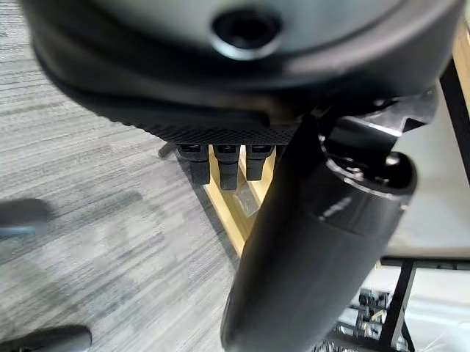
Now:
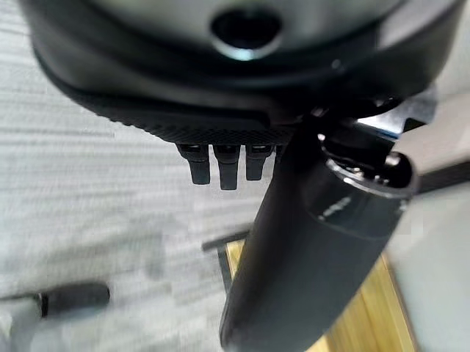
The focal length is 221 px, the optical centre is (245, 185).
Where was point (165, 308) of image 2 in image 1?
[147, 214]
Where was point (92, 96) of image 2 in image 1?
on the gripper
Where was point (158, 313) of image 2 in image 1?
[141, 219]
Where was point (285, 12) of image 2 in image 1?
on the gripper
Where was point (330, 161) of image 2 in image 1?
on the gripper
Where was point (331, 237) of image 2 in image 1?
on the gripper
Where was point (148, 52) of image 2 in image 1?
on the gripper
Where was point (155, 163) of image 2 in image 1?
hidden
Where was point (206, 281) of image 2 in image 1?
[178, 186]
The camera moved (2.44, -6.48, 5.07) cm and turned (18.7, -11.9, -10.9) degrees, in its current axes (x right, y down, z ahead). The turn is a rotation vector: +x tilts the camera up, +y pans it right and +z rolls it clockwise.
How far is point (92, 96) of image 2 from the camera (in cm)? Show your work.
In image 1: it moves with the camera, so can't triangulate
Depth ≈ 5.8 cm
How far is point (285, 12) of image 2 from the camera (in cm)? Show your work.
In image 1: it moves with the camera, so can't triangulate
Depth ≈ 4.2 cm
